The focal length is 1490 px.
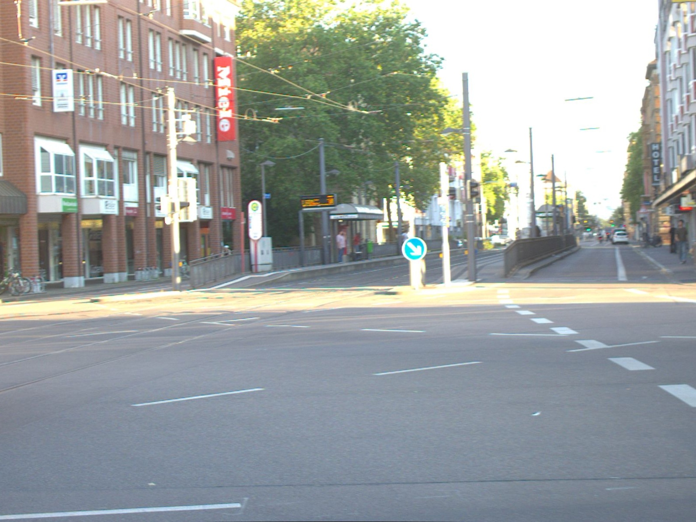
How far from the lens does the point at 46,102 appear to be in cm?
6138

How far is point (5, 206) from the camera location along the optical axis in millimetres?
57129

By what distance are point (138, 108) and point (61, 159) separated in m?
12.2

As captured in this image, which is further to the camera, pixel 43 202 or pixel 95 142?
pixel 95 142

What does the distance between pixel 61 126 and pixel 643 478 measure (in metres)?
56.1

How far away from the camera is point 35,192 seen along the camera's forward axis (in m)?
61.1

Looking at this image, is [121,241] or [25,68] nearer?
[25,68]

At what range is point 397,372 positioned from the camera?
655 inches

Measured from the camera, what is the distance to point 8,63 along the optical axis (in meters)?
60.6

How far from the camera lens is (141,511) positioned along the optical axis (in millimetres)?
8670

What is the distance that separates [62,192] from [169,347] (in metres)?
40.3

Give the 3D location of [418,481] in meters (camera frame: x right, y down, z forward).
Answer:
(0.44, 1.37, 9.30)

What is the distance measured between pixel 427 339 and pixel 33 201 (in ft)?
134

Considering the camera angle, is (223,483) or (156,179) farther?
(156,179)

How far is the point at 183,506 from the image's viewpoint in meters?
8.79

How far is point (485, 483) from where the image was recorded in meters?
9.12

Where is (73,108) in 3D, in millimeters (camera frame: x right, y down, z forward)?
(-11739, -6499, 63552)

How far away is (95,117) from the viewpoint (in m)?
67.6

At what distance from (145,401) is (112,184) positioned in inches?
2119

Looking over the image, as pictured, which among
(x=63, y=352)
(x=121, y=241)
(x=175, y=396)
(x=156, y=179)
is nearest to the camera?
(x=175, y=396)

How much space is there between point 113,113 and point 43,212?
425 inches

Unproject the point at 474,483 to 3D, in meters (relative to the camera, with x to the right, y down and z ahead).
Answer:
(0.78, 1.36, 9.22)

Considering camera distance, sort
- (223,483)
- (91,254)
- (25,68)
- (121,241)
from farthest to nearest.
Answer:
1. (121,241)
2. (91,254)
3. (25,68)
4. (223,483)
